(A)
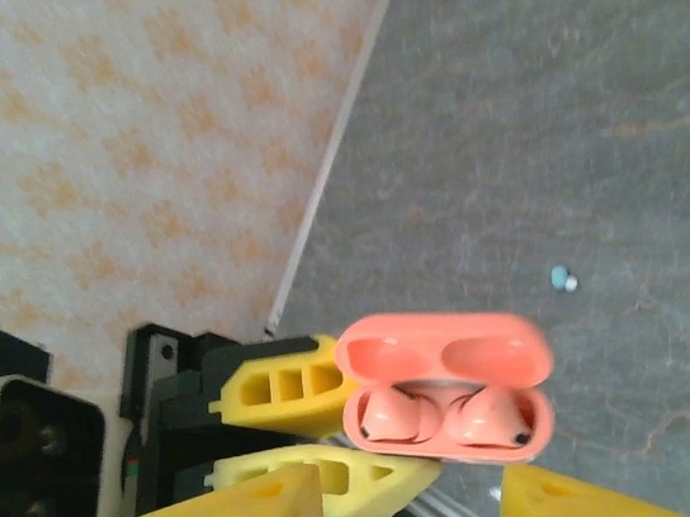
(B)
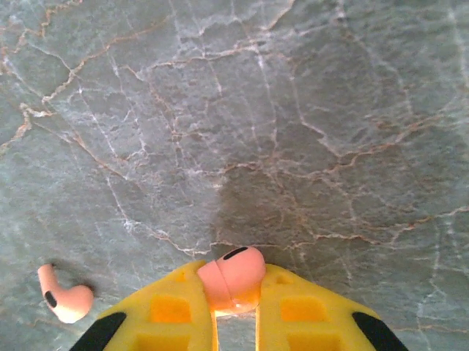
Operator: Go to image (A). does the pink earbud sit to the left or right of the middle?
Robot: Right.
